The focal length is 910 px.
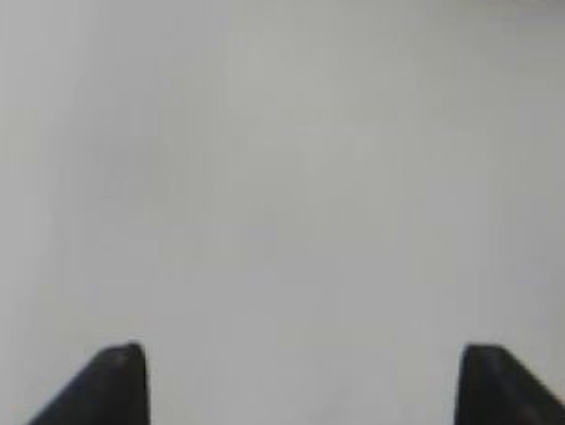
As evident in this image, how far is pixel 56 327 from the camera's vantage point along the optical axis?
328 mm

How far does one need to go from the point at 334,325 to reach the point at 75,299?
0.095m

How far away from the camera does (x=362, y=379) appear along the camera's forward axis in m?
0.319

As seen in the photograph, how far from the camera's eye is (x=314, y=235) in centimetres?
35.7

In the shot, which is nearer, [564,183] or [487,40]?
[564,183]

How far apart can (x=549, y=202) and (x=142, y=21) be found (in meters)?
0.207

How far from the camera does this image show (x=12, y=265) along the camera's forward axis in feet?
1.130

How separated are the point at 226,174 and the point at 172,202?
26 millimetres

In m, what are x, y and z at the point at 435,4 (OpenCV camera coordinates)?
(0.076, -0.104, 0.453)

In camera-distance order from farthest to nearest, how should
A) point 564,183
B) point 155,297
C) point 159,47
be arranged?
point 159,47 > point 564,183 > point 155,297

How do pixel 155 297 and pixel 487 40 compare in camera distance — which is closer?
pixel 155 297

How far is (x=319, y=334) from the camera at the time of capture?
32.9 cm

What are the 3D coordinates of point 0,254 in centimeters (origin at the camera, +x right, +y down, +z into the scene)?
(-10.6, 1.6, 34.7)

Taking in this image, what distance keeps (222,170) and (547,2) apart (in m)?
0.195

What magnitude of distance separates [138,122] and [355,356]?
0.144 m

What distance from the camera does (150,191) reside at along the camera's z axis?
0.369 meters

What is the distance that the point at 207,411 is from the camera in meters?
0.310

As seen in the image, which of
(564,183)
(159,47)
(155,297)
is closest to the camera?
(155,297)

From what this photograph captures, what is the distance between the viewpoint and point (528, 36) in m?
0.438

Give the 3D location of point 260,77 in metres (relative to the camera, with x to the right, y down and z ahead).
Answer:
(-0.010, -0.062, 0.414)

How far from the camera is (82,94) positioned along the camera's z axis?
15.90 inches

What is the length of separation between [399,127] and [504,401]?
0.302m

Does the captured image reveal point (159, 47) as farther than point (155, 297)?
Yes
